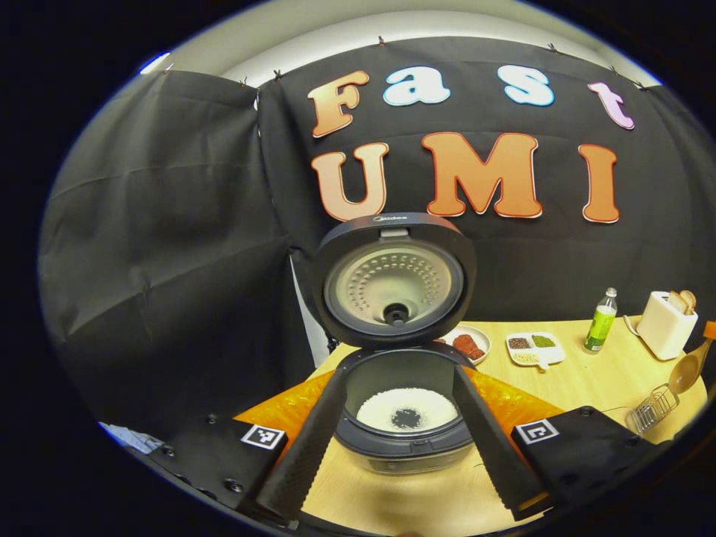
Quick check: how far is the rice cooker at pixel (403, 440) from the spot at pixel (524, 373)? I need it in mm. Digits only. 359
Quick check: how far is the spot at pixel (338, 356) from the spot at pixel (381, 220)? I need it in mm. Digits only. 512
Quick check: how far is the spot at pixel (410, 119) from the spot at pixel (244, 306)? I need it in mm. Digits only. 945
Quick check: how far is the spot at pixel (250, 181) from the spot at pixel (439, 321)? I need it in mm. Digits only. 939
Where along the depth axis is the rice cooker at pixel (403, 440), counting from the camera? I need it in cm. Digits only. 20.0
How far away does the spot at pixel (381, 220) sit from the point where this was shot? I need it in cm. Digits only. 26.4
